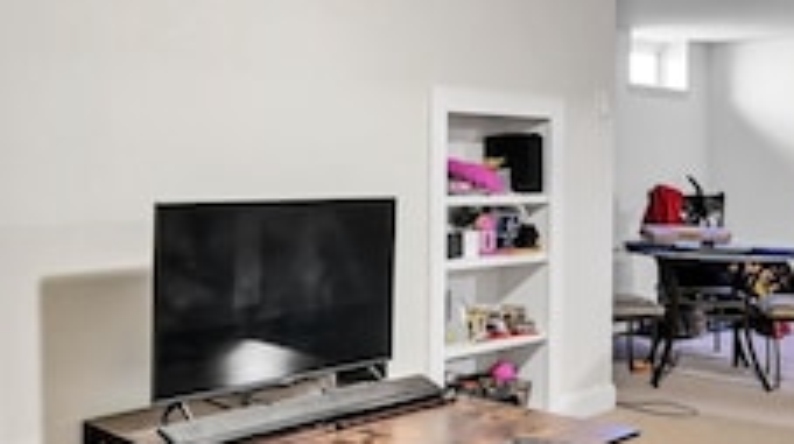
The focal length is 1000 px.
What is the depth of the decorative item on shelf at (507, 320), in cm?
473.8
